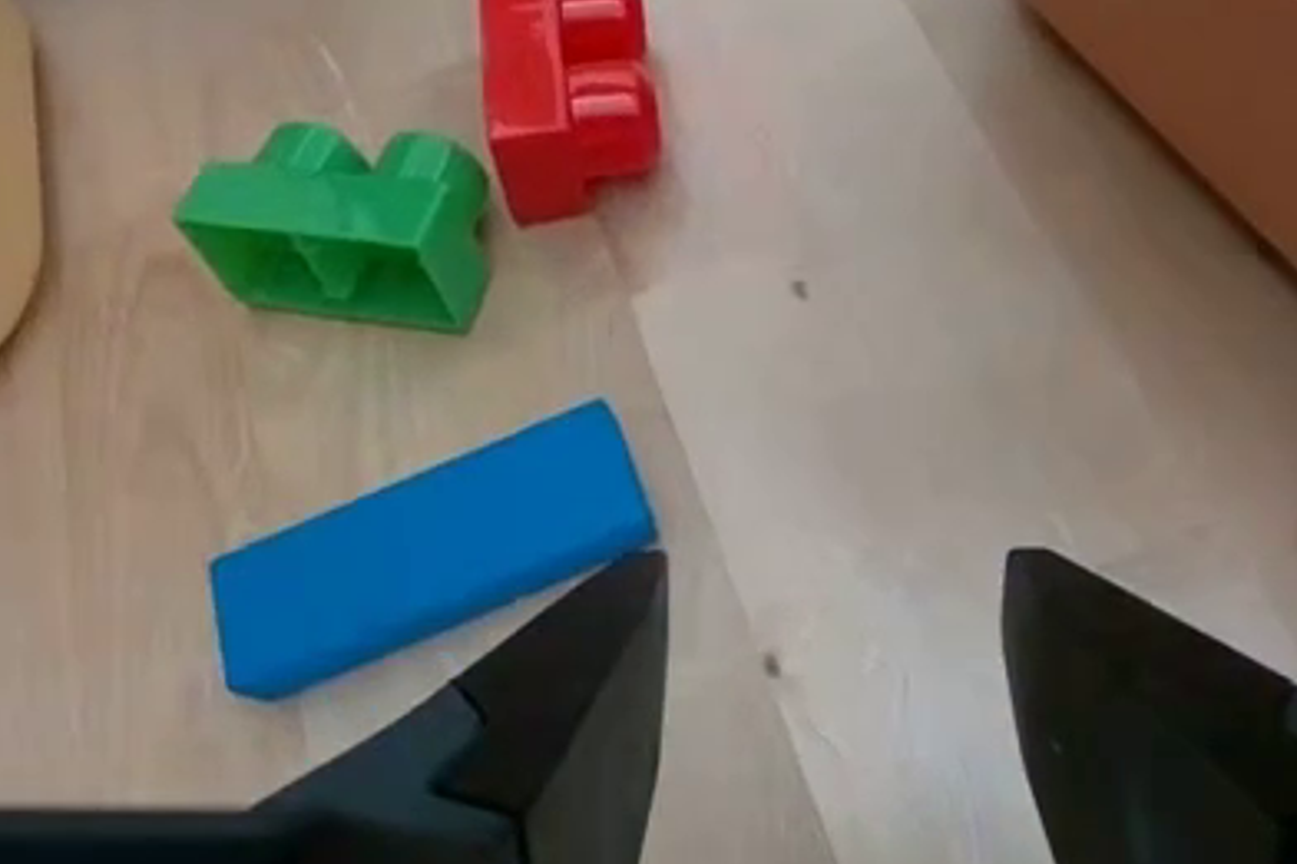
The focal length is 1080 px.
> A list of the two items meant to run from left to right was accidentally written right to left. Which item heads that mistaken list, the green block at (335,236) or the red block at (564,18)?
the red block
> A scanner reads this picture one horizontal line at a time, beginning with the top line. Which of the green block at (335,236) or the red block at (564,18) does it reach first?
the red block
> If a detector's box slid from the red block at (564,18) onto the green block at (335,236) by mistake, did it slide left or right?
left
